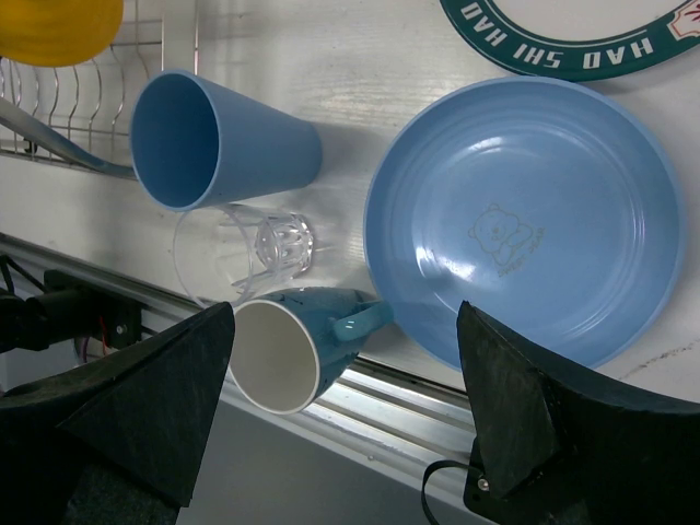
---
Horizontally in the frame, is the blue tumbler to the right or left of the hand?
left
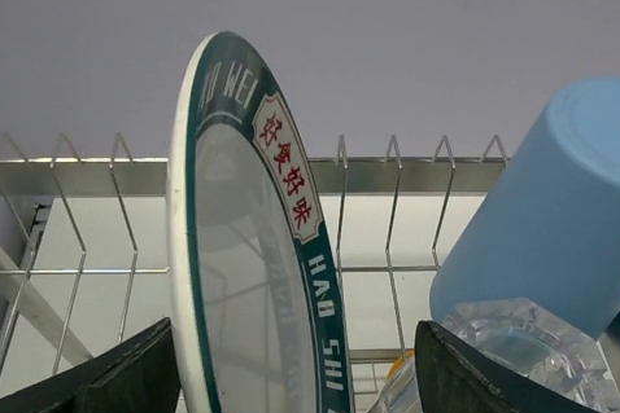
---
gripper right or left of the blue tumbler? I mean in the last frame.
left
